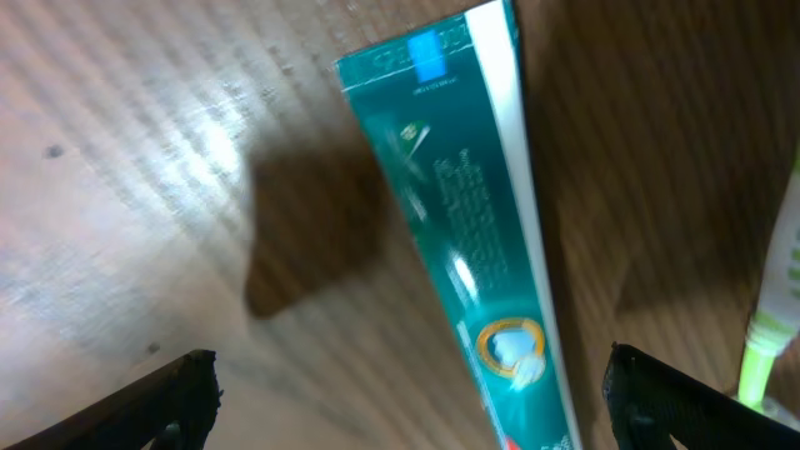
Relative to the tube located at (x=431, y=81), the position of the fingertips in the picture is lower.
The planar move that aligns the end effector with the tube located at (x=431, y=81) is 7 mm to the right and 63 mm up.
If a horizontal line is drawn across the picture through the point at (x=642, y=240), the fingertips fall below it.
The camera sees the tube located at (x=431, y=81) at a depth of 78 mm.
